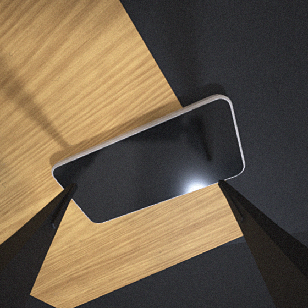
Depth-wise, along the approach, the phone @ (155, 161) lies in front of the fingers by 0.014 meters.
